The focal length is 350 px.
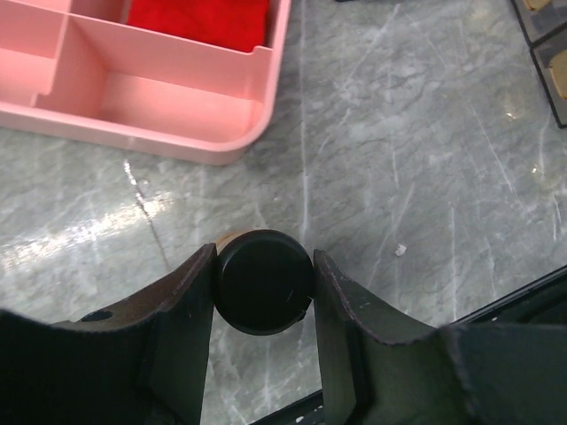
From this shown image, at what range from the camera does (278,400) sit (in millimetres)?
256

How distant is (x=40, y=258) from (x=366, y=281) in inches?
9.35

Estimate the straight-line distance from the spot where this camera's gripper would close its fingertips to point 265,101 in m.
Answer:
0.09

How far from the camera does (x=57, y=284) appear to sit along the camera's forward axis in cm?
23.8

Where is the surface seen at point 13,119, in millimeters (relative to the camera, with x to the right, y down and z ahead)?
(-154, -55, 197)

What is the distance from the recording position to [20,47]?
0.762ft

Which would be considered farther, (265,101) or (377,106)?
(377,106)

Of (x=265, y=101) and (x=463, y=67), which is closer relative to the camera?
(x=265, y=101)

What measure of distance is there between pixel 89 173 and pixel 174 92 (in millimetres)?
85

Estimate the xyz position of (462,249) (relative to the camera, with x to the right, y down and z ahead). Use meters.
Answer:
(0.150, 0.029, 0.287)

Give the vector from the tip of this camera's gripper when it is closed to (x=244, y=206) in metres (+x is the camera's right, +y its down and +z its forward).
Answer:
(-0.023, -0.024, 0.112)

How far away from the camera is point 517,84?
306 mm

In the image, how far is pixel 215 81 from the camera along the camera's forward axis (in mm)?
240

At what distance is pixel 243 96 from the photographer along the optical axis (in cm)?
25.6

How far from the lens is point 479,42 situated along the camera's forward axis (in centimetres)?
30.3

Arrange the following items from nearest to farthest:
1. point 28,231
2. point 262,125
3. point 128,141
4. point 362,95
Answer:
1. point 262,125
2. point 128,141
3. point 28,231
4. point 362,95

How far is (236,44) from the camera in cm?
20.5

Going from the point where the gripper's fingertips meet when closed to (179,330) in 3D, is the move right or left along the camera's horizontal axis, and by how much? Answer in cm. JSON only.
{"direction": "left", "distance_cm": 1.9}

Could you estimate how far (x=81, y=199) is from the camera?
245 millimetres

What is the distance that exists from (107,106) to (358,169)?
19.3 cm

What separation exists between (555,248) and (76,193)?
39.3cm

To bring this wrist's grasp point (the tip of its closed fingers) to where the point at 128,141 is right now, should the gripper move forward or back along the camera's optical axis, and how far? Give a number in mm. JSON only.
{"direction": "forward", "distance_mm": 62}

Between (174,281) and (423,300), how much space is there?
0.769 ft

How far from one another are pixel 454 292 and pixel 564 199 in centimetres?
13.6

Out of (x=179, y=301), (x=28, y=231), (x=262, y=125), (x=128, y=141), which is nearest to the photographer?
(x=179, y=301)

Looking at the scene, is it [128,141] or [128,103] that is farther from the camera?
[128,103]

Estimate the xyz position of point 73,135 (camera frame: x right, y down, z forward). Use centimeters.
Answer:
(-13.5, -5.1, 22.2)
